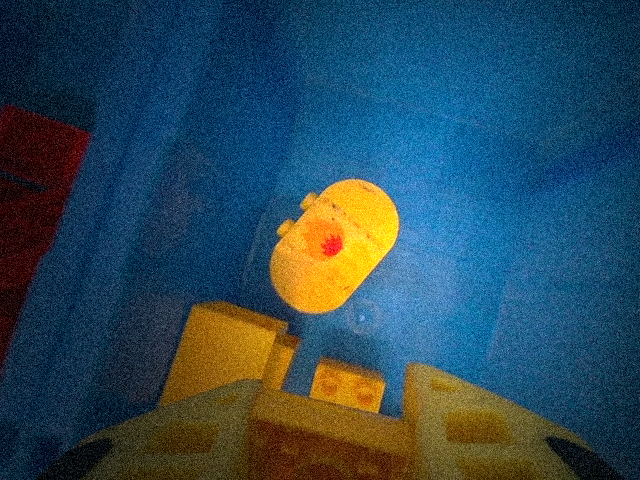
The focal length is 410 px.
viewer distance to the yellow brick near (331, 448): 8 cm
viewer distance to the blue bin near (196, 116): 11 cm
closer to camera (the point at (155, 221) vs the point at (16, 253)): the point at (155, 221)
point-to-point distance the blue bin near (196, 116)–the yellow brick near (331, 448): 9 cm
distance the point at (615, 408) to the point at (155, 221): 13 cm
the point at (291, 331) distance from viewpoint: 20 cm
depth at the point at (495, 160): 20 cm
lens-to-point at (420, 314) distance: 20 cm
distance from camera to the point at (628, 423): 10 cm
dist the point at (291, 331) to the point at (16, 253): 13 cm
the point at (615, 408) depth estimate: 11 cm
